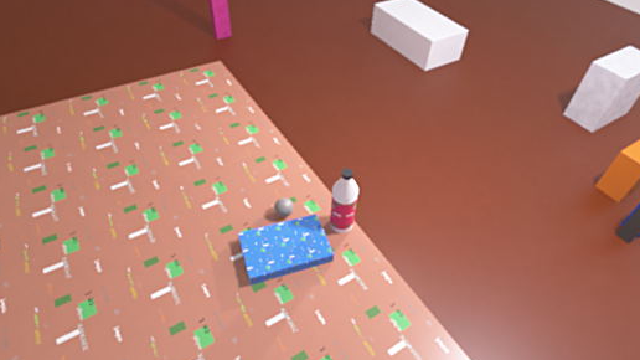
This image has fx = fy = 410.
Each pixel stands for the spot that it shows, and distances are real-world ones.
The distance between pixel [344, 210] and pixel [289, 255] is 19 cm.
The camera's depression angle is 47 deg.
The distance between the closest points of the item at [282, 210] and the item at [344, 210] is 11 cm.
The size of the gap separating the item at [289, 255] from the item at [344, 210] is 3 cm.
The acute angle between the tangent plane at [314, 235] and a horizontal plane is 0 deg.
